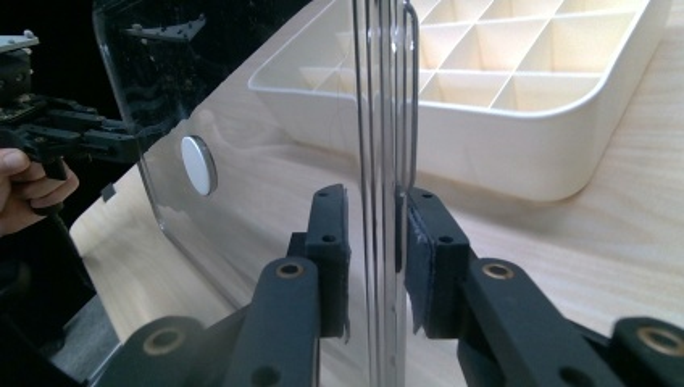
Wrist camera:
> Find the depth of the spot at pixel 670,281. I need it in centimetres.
16.0 cm.
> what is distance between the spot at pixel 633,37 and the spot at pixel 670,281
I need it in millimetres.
118 mm.
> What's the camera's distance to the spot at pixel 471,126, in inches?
7.3 in.
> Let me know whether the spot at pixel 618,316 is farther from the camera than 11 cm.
Yes.
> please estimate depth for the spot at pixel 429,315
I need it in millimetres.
79 mm.
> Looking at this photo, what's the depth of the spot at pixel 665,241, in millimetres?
171 mm.
